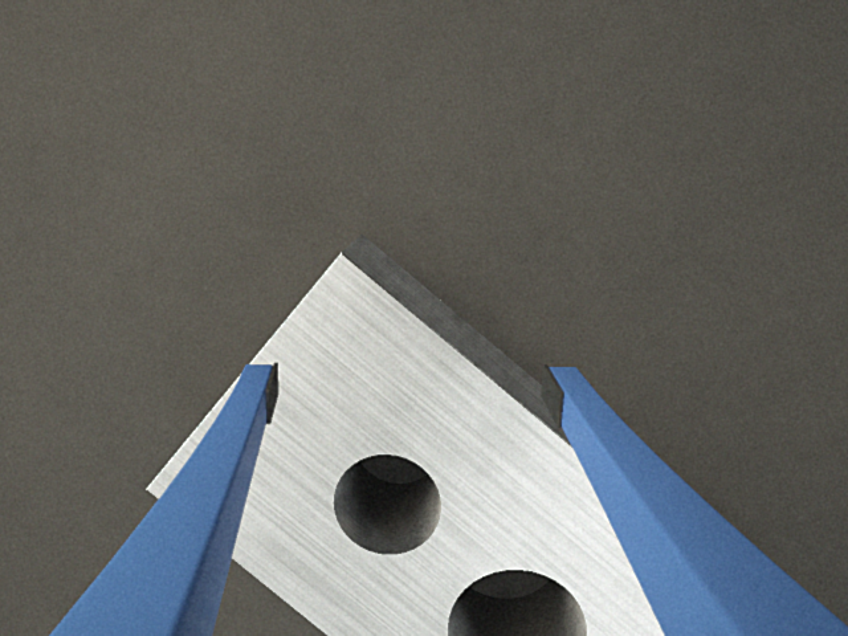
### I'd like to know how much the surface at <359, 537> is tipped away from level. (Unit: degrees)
89°

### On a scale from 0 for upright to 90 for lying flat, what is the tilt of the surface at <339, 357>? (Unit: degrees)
90°

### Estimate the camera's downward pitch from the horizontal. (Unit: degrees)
78°

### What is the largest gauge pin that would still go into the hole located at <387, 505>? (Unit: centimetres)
3.7 cm

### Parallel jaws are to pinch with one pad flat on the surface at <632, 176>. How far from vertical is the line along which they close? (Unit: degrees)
0°

